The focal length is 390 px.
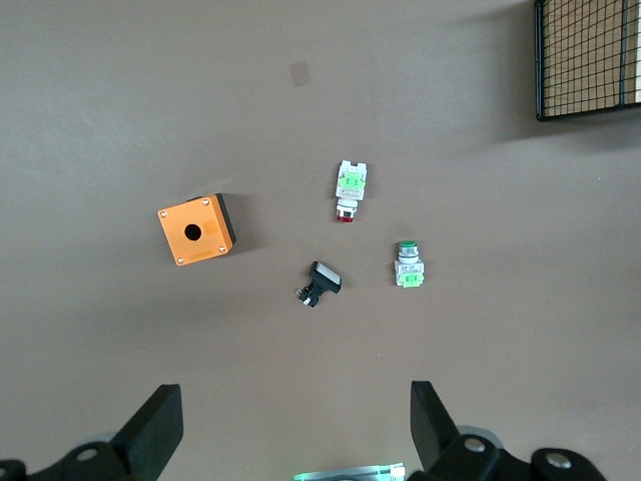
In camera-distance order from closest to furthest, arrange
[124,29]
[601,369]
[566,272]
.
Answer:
[124,29] < [566,272] < [601,369]

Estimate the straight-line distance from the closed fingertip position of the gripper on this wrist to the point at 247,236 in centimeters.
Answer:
42.1

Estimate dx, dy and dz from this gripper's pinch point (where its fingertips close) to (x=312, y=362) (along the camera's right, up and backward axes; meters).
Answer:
(-0.007, -0.124, -0.452)

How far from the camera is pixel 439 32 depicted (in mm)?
509

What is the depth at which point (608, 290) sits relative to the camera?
0.60 meters

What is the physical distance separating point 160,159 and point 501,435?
0.70 m

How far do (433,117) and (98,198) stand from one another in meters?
0.48

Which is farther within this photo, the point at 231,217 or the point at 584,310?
the point at 584,310

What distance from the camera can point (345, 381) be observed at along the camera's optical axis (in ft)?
2.05

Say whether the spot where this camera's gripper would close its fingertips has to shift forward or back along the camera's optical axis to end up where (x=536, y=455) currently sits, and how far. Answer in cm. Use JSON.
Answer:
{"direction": "back", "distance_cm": 6.4}

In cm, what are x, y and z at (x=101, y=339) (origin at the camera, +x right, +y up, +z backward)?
(-34.5, -14.6, -59.8)

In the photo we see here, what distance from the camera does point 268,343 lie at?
607mm

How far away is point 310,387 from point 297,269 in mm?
201

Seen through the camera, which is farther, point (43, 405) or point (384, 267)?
point (43, 405)

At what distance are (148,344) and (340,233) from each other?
13.53 inches

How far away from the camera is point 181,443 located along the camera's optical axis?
0.65 metres

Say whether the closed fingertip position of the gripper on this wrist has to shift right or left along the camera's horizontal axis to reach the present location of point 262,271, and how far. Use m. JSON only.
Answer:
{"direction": "left", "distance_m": 0.080}

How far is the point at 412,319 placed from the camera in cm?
60.4

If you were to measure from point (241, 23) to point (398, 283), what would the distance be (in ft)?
1.35

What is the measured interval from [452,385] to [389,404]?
0.11 meters

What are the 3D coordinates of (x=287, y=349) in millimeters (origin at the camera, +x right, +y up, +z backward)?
(-56, -164, -610)

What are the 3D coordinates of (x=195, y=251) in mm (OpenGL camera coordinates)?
(-167, -8, -505)

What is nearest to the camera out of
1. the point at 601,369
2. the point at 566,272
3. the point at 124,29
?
the point at 124,29

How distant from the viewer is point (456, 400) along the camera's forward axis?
2.100ft

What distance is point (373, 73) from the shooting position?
519 mm

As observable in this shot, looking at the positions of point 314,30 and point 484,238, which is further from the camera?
point 484,238

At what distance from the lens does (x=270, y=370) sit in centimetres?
61.8
